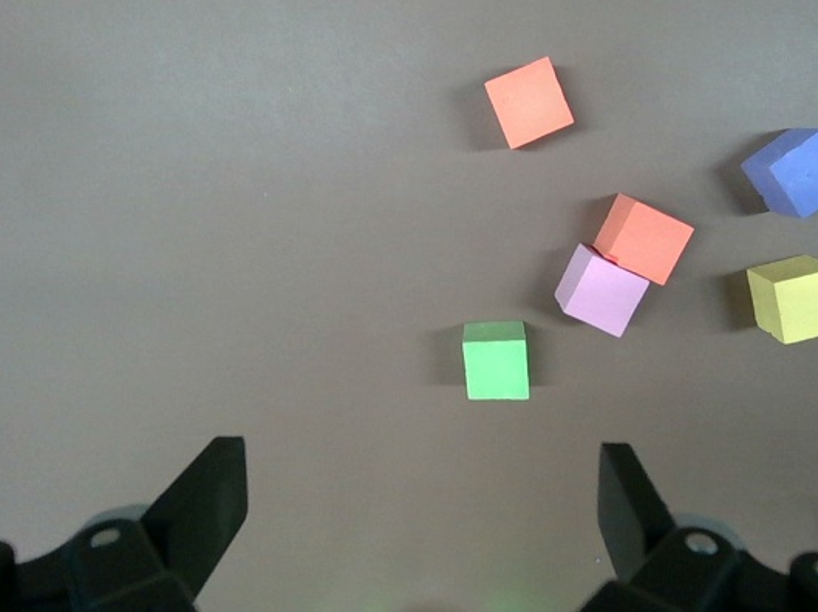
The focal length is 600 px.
Which of the purple block at (599, 294) or the orange block at (526, 95) leaves more empty space between itself and the top of the image?
1) the purple block 2) the orange block
=> 1
Ignoring the half of the frame that the purple block at (599, 294) is in, which half remains to look at, right or left?
1) left 2) right
=> 1
